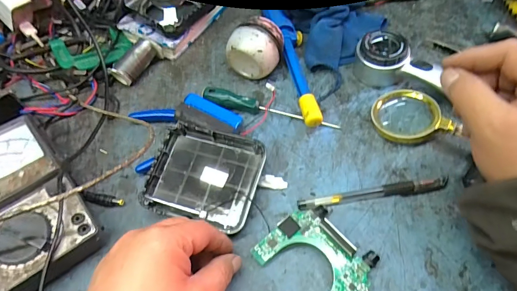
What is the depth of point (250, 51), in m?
0.404
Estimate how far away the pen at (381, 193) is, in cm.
34.9
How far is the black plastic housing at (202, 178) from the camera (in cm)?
36.1
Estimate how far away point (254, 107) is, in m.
0.401
